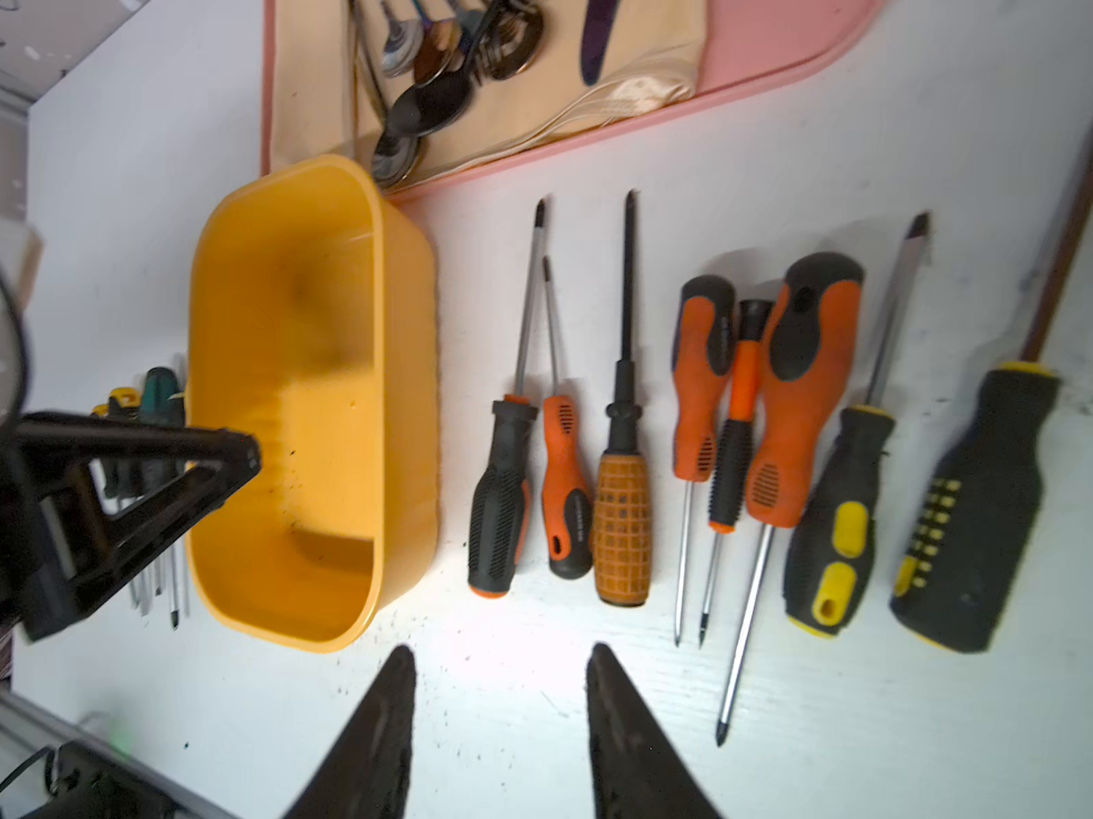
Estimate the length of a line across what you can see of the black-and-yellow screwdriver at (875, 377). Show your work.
Real size ≈ 15.6 cm
Edges: (812, 632), (915, 217)
Apparent size = sqrt((915 - 812)^2 + (632 - 217)^2) = 428 px
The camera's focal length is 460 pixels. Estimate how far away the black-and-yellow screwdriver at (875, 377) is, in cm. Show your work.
Distance = focal length * real size / apparent size = 460 * 15.6 / 428 = 16.8 cm
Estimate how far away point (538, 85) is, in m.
0.253
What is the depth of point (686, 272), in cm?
22.0
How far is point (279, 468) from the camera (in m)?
0.329
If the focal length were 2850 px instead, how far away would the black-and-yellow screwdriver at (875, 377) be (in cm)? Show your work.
Distance = focal length * real size / apparent size = 2850 * 15.6 / 428 = 103.9 cm
